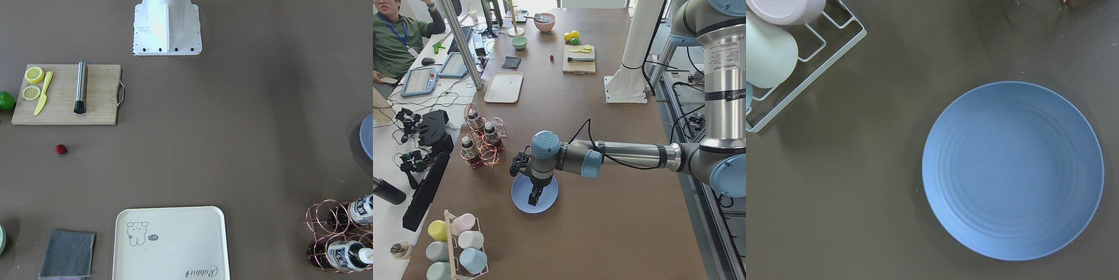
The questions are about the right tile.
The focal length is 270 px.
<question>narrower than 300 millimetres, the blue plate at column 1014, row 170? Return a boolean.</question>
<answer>true</answer>
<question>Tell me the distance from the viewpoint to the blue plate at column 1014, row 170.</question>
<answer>36.6 centimetres</answer>
